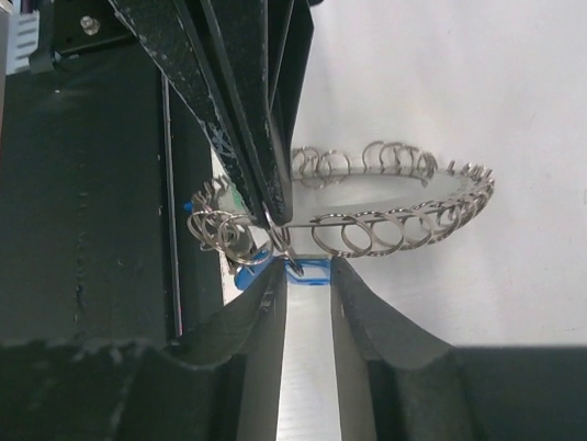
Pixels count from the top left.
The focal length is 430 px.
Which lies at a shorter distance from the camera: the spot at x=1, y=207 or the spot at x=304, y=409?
Going with the spot at x=304, y=409.
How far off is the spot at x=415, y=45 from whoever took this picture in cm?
Maybe 29.0 cm.
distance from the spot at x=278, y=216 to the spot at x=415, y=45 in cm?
Around 21.3 cm, point to point.
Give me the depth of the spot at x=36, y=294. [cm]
Roughly 29.3 cm.
